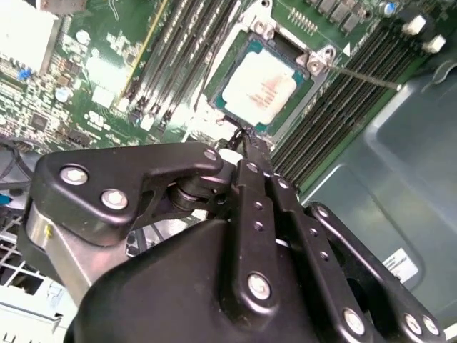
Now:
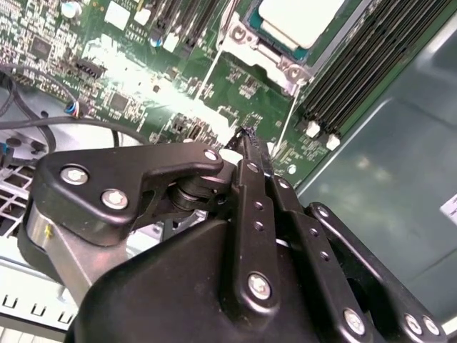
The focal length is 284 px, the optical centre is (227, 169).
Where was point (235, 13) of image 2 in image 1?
[202, 96]
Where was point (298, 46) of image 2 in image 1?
[259, 123]
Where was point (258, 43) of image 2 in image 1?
[223, 119]
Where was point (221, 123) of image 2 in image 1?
hidden
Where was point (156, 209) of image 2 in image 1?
on the gripper
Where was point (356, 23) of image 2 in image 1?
[310, 102]
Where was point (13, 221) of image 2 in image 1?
[14, 270]
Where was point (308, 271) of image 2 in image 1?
on the gripper
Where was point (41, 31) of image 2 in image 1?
[39, 109]
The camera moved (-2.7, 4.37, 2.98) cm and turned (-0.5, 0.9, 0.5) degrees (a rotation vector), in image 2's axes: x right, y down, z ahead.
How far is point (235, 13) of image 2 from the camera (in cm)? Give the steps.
In image 1: (202, 96)
Lens distortion: small
With the camera's turn undone = (202, 96) rotated by (0.5, -0.9, -0.5) degrees = (197, 93)
Shift in y = 93 - 13 = 80 px
Pixels from centre = 93 - 169 = -76 px
Depth = (focal length * move down - pixels from centre * move ahead) / shift = (284 * 4.37 - (-76) * 2.98) / 80 = (1241.08 - (-226.48)) / 80 = 1467.56 / 80 = 18.3 cm
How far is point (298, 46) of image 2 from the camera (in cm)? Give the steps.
In image 1: (259, 123)
Lens distortion: small
With the camera's turn undone = (259, 123) rotated by (0.5, -0.9, -0.5) degrees = (254, 120)
Shift in y = 120 - 46 = 74 px
Pixels from centre = 120 - 169 = -49 px
Depth = (focal length * move down - pixels from centre * move ahead) / shift = (284 * 4.37 - (-49) * 2.98) / 74 = (1241.08 - (-146.02)) / 74 = 1387.1 / 74 = 18.7 cm
